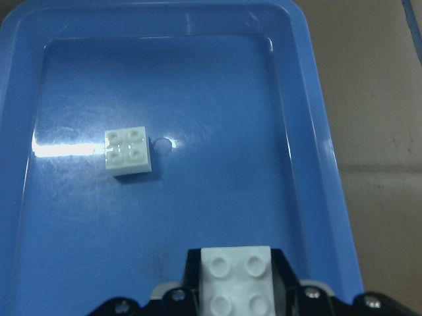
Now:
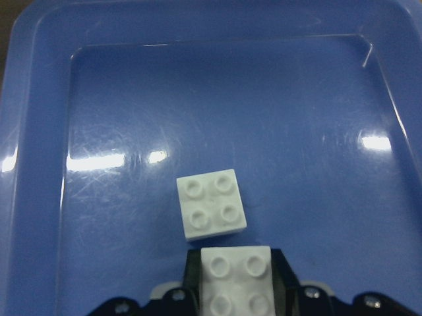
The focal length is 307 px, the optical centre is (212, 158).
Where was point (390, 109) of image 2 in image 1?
[276, 91]
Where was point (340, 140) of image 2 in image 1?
[234, 112]
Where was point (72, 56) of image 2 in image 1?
[45, 47]
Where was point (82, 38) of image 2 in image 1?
[52, 33]
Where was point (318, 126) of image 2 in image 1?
[219, 101]
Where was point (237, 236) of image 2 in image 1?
[147, 174]
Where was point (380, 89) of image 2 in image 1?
[271, 76]
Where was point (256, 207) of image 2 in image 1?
[164, 156]
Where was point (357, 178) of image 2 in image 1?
[241, 139]
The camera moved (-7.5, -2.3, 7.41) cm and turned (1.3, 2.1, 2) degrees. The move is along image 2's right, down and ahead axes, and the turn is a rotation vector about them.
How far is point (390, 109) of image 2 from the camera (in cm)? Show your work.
Match in image 1: (276, 91)
Lens distortion: small
With the camera's turn undone = (276, 91) rotated by (-1.3, -2.1, -2) degrees = (262, 97)
Parallax in x = 262 - 390 = -128 px
Pixels from centre = 262 - 212 = 50 px
Depth = (focal length × move right - pixels from centre × move ahead) / parallax = (307 × (-7.5) - 50 × 7.41) / (-128) = (-2302.5 - 370.5) / (-128) = -2673 / (-128) = 20.9 cm
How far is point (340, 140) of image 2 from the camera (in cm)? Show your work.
Match in image 1: (234, 112)
Lens distortion: small
With the camera's turn undone = (234, 112) rotated by (-1.3, -2.1, -2) degrees = (221, 119)
Parallax in x = 221 - 340 = -119 px
Pixels from centre = 221 - 212 = 9 px
Depth = (focal length × move right - pixels from centre × move ahead) / parallax = (307 × (-7.5) - 9 × 7.41) / (-119) = (-2302.5 - 66.69) / (-119) = -2369.19 / (-119) = 19.9 cm
